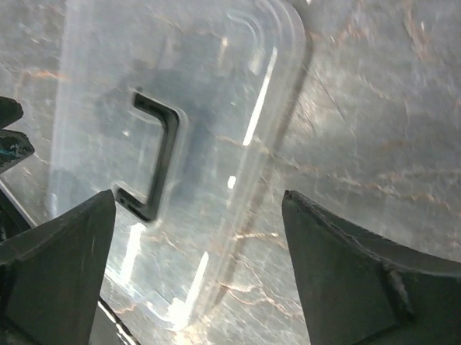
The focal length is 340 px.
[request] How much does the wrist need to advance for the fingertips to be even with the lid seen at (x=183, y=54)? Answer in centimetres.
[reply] 10.2 cm
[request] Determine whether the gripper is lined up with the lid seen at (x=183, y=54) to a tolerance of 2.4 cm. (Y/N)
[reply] Y
